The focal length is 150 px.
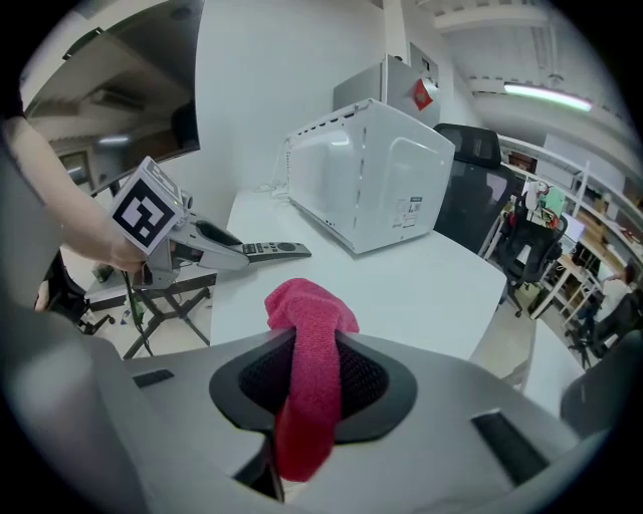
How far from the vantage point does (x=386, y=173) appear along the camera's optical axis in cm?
20.3

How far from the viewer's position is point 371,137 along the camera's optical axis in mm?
165

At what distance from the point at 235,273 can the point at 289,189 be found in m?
0.409

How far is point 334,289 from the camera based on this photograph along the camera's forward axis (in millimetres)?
224

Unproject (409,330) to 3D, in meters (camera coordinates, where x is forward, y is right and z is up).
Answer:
(0.164, 0.114, -0.097)

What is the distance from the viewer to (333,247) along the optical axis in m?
0.323

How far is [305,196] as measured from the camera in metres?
0.405

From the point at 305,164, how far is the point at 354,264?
258 mm

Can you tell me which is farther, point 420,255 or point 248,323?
point 420,255

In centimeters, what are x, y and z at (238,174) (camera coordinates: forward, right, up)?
(86.9, -53.8, 53.4)

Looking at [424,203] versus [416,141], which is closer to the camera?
[416,141]

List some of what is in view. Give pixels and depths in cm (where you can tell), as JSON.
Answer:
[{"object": "remote", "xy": [258, 249], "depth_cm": 24.9}, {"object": "pink cloth", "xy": [304, 374]}]

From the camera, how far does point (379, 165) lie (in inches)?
7.57

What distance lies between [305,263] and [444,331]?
9.57 inches

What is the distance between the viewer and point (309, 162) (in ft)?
0.995

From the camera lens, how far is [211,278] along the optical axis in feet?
3.845

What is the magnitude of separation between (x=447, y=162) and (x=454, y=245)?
225 mm

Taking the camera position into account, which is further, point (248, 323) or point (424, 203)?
point (424, 203)
